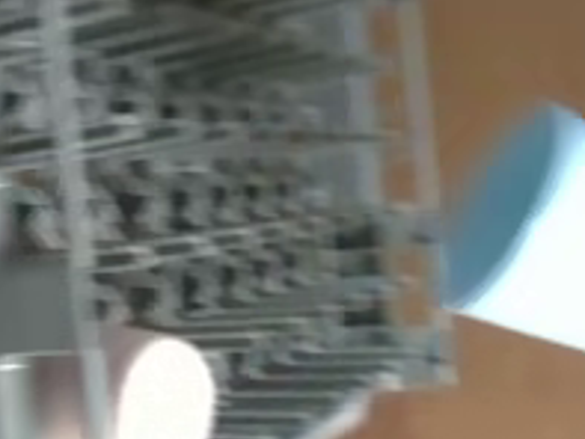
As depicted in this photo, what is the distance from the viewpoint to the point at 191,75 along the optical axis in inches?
24.32

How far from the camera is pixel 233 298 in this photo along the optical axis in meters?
0.64

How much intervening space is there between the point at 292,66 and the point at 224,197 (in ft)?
0.51

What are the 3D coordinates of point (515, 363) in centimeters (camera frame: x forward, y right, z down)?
(99.4, 20.5, 14.0)

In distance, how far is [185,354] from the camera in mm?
392

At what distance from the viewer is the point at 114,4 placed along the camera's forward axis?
0.40 meters

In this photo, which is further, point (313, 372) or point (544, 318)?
point (313, 372)

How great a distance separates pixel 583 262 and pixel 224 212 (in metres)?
0.33

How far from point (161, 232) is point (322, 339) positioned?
0.24m

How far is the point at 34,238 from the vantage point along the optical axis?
1.177 ft

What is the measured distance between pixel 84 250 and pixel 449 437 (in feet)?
2.46

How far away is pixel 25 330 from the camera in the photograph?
1.139 feet

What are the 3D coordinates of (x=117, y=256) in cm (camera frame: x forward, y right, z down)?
(51.9, -9.6, 2.0)

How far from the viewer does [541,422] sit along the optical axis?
3.250 ft

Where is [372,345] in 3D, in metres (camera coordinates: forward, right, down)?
(0.804, 0.059, 0.102)

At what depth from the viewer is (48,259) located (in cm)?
34.6

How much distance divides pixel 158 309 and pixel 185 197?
0.264 feet

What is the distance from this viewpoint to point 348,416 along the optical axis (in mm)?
786

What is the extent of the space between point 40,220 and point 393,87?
47.8 centimetres
